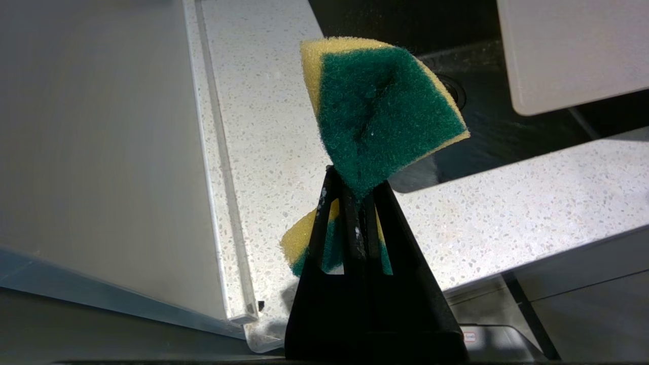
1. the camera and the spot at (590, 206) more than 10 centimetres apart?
Yes
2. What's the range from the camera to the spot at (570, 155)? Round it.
35 centimetres
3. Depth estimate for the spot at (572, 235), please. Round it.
31 centimetres
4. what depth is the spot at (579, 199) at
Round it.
33 centimetres
